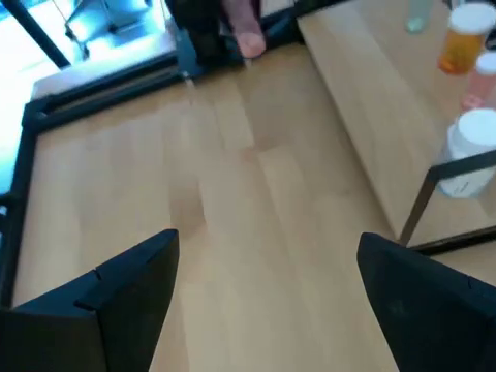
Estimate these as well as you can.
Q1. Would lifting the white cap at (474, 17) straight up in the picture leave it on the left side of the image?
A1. No

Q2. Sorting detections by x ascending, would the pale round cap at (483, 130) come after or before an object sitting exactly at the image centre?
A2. After

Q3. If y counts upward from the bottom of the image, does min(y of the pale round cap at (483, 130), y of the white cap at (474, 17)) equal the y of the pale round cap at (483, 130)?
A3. Yes

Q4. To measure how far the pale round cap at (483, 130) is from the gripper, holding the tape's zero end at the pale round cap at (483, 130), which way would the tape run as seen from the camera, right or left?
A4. Left

